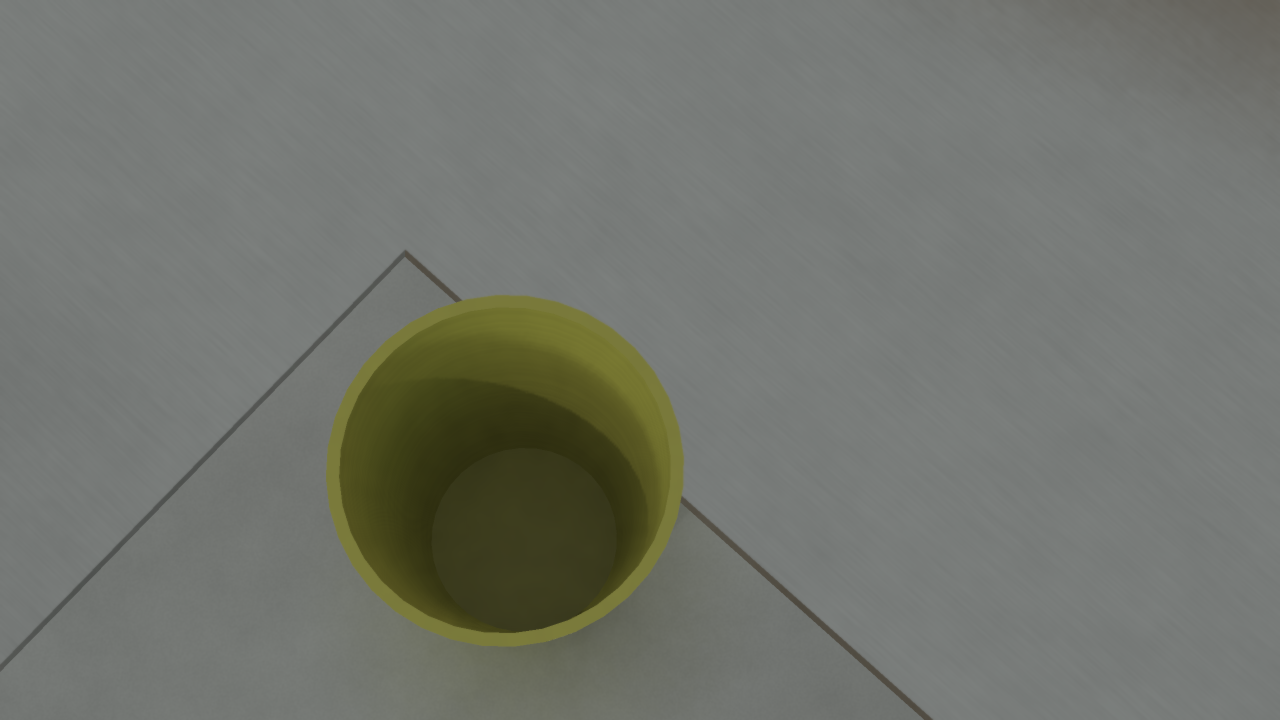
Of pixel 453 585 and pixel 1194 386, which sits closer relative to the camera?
pixel 453 585

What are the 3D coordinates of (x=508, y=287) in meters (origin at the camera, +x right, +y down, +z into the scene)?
(-0.093, -0.051, 1.496)

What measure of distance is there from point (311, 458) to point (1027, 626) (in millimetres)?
941

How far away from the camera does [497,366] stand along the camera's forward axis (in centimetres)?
52.1

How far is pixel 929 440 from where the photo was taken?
1473 millimetres

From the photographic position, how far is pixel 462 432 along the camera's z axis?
1.825ft

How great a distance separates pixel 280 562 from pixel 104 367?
0.94 meters

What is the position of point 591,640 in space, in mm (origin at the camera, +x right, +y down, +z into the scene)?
(-13, 76, 575)

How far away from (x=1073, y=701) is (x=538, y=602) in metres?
0.93

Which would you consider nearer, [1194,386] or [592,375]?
[592,375]

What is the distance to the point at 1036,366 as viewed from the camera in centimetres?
148.7

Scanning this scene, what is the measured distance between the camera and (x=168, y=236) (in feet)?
4.93

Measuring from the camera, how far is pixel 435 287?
0.60 m

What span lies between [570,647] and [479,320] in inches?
4.80

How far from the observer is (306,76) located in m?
1.53

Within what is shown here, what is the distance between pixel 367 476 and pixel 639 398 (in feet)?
0.22

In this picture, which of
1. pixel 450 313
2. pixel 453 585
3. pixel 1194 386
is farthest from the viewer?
pixel 1194 386

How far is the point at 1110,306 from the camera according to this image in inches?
58.98

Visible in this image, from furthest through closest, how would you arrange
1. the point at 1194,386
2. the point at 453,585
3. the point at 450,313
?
the point at 1194,386 > the point at 453,585 > the point at 450,313

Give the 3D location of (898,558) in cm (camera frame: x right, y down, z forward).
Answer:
(17.8, 13.7, 145.3)

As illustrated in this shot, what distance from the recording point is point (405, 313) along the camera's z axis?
596 millimetres

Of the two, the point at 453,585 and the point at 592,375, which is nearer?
the point at 592,375

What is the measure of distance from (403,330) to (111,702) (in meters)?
0.16
